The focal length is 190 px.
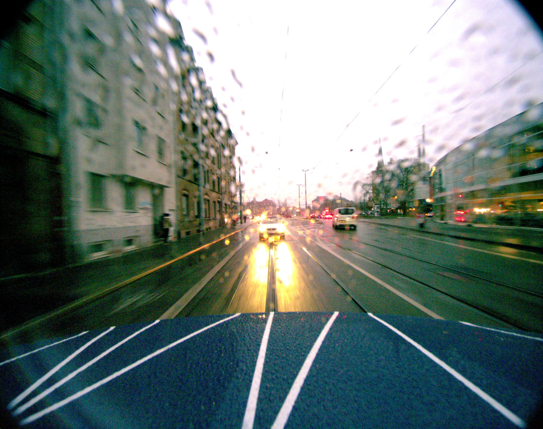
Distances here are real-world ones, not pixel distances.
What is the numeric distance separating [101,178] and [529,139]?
24730 mm

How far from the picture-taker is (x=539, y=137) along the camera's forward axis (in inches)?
493

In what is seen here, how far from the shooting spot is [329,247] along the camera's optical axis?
348 inches

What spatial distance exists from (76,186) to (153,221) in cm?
538

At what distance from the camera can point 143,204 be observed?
1004cm

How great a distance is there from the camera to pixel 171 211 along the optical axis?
1315cm

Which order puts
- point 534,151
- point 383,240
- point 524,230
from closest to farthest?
point 383,240
point 524,230
point 534,151

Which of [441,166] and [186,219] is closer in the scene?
[186,219]

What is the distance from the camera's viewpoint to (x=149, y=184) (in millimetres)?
9901

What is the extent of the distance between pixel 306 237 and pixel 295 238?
72cm

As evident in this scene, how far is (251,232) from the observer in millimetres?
19305

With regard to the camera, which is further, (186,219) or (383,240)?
(186,219)

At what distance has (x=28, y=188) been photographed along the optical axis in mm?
5390

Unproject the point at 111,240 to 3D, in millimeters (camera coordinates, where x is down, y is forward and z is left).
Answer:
(1014, 7988, 6767)

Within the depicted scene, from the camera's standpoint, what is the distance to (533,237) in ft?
28.9

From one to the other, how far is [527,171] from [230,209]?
29.7 metres

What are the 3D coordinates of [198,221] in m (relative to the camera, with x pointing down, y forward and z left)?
(0.40, 17.27, 6.68)

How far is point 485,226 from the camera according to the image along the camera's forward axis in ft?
46.3

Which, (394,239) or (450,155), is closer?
(394,239)

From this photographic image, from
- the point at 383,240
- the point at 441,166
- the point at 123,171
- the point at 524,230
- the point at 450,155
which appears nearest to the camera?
the point at 123,171

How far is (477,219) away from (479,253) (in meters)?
13.9

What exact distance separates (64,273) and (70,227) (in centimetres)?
151

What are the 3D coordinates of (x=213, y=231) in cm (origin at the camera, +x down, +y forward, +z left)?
(157, 2043, 630)
